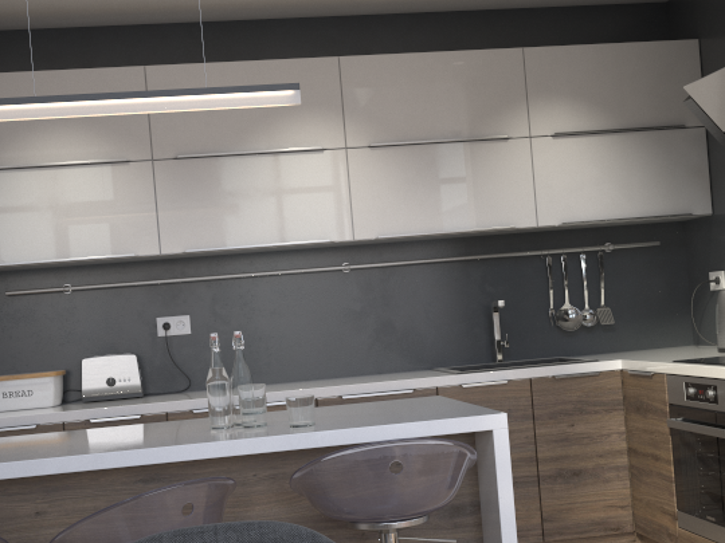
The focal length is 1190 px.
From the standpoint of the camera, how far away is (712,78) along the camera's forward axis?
445cm

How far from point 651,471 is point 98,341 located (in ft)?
7.99

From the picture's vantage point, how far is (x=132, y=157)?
5.01 m

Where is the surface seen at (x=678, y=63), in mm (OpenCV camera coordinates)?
(1425, -935, 5406)

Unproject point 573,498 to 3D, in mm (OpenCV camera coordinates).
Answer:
(886, 951, 4945)

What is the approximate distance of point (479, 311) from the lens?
554 cm

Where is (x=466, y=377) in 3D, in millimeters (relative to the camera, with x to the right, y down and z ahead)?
(430, 439, 4900)

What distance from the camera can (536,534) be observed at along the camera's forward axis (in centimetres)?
491

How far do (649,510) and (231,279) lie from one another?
2.07 m

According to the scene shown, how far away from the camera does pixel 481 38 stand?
560cm

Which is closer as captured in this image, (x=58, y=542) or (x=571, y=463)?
(x=58, y=542)

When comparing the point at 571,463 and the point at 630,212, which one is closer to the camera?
the point at 571,463

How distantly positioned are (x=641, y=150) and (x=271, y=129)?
1654 millimetres

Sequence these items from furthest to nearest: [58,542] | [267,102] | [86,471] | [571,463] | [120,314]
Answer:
[120,314] → [571,463] → [267,102] → [86,471] → [58,542]

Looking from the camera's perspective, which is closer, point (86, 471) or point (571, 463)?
point (86, 471)

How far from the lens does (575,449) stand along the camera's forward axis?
496 centimetres

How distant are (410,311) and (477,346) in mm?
357

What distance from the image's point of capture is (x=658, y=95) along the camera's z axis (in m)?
5.38

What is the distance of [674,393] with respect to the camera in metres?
4.49

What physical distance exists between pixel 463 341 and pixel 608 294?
739mm

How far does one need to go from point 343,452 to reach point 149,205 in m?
2.49

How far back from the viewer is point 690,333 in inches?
224

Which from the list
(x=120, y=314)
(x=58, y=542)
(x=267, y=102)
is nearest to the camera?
(x=58, y=542)
